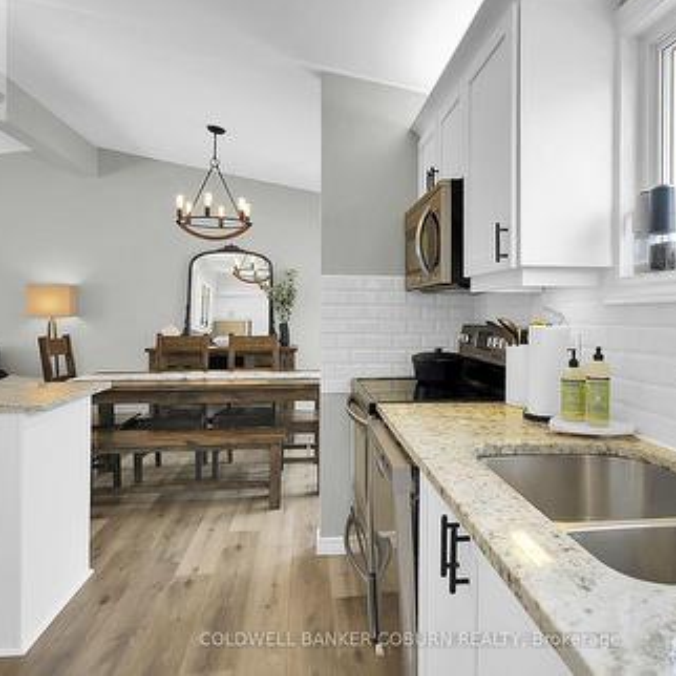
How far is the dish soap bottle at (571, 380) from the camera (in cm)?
166.8
